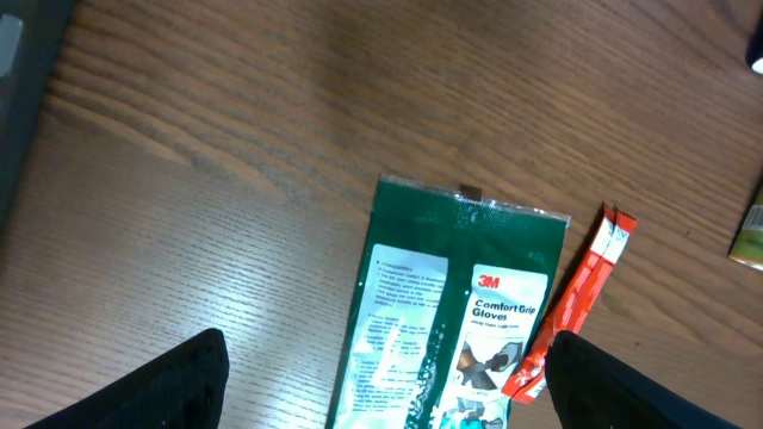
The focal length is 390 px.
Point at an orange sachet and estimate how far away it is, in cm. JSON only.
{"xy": [572, 303], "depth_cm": 27.3}
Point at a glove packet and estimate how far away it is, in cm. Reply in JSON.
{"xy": [459, 322], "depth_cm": 26.0}
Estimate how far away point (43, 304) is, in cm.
23.3
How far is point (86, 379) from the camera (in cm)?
24.4
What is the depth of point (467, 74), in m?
0.247
